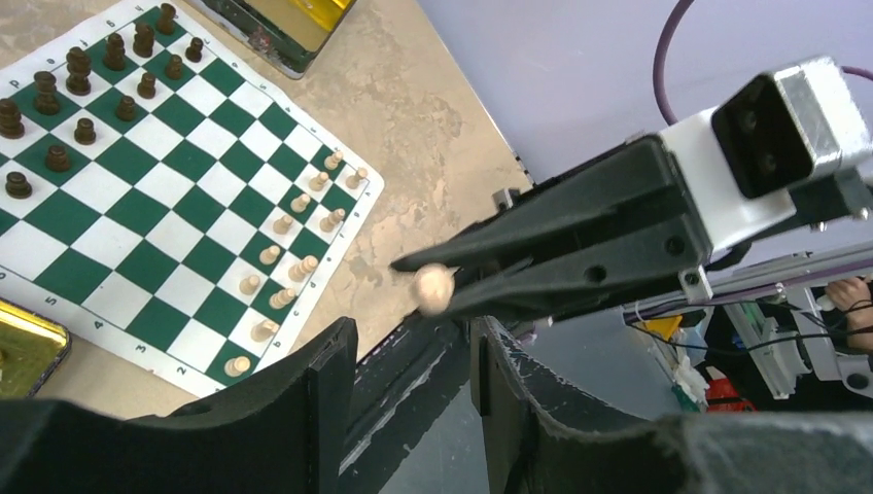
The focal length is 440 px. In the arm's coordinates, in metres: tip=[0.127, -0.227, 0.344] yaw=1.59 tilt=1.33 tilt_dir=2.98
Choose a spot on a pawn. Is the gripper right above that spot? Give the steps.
Pawn: pixel (85, 136)
Where the gripper would land: (205, 406)
Offset right in the picture ~ -0.146 m
Offset up in the picture ~ 0.216 m
Picture right, in the arm's axes = (cos(yaw), sin(yaw)) = (cos(1.59), sin(1.59)) = (-0.019, 1.000)
Picture up, in the arm's axes = (-sin(yaw), cos(yaw)) = (-1.000, -0.019)
Move = offset right * picture right + offset up * picture up = -0.146 * (-0.019, 1.000) + 0.216 * (-1.000, -0.019) = (-0.213, -0.150) m
New position = tip + move = (0.127, -0.227) + (-0.213, -0.150) = (-0.086, -0.377) m
Distance to move = sqrt((-0.213)**2 + (-0.150)**2) = 0.261 m
Lined up (within 0.02 m)? 0.261 >= 0.02, so no
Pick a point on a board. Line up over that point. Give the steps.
Board: pixel (137, 234)
Where the gripper would land: (205, 406)
Offset right in the picture ~ -0.087 m
Offset up in the picture ~ 0.142 m
Picture right, in the arm's axes = (cos(yaw), sin(yaw)) = (cos(1.59), sin(1.59)) = (-0.019, 1.000)
Picture up, in the arm's axes = (-sin(yaw), cos(yaw)) = (-1.000, -0.019)
Move = offset right * picture right + offset up * picture up = -0.087 * (-0.019, 1.000) + 0.142 * (-1.000, -0.019) = (-0.140, -0.090) m
New position = tip + move = (0.127, -0.227) + (-0.140, -0.090) = (-0.013, -0.317) m
Distance to move = sqrt((-0.140)**2 + (-0.090)**2) = 0.166 m
Lined up before the move (within 0.02 m)? 0.166 >= 0.02, so no
